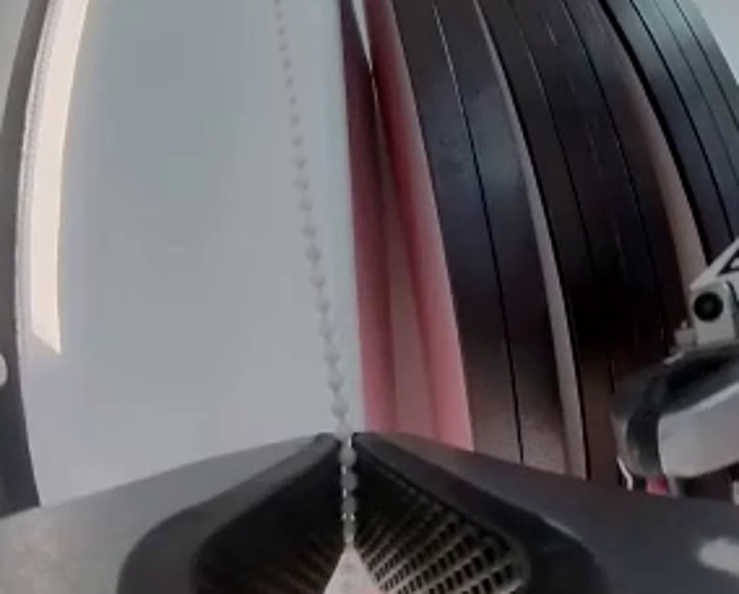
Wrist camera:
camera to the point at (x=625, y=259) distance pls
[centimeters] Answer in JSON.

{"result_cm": 32}

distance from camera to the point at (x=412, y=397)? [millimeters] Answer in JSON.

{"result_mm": 268}

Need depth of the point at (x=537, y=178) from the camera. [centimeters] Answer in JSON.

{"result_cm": 33}

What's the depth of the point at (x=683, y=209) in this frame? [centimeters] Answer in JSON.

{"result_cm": 32}

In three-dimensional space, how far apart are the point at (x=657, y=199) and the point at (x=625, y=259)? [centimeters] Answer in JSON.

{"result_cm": 7}

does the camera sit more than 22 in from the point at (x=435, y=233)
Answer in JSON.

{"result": false}

